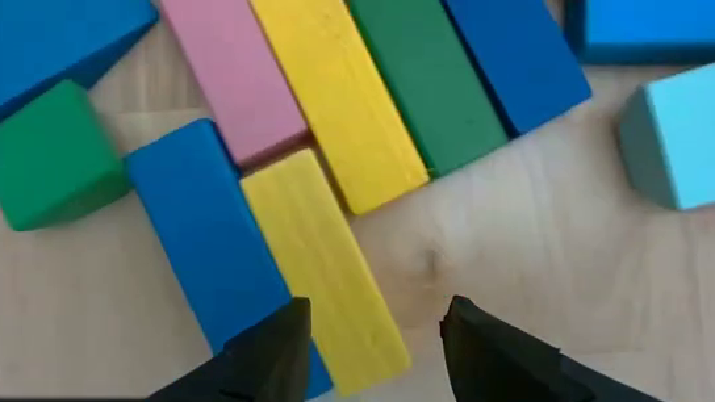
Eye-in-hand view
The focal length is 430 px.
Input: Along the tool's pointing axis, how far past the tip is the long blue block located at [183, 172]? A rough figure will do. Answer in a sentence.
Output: The forward distance from the fingertips along the gripper's pointing direction to the long blue block located at [183, 172] is 33 mm.
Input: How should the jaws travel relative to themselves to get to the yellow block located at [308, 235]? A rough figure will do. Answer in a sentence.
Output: The three-part move needed to put the fingertips on the yellow block located at [308, 235] is 20 mm left, 12 mm up and 23 mm forward.
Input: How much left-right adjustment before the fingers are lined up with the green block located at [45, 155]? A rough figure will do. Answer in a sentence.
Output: Measured sideways from the fingers, the position of the green block located at [45, 155] is 99 mm left.
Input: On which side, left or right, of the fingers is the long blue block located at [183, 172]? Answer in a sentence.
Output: Relative to the end effector, the long blue block located at [183, 172] falls on the left.
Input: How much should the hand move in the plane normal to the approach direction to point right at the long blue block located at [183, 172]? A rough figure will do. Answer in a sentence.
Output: It's 59 mm left and 29 mm up in the gripper's frame.
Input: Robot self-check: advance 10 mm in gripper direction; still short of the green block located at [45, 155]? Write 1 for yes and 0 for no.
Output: 1
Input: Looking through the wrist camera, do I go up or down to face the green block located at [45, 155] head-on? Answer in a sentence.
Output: As shown by the wrist cam, the gripper reaches the green block located at [45, 155] in aim by moving up.
